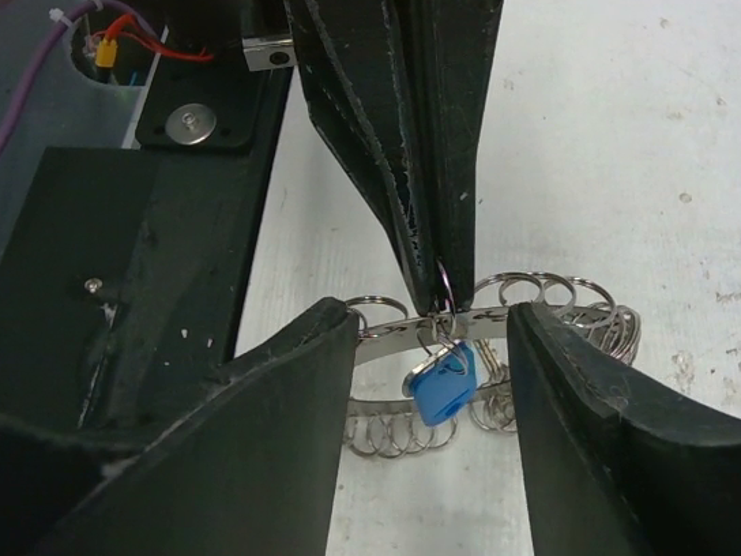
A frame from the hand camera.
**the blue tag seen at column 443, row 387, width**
2.1 cm.

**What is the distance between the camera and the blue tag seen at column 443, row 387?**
16.8 cm.

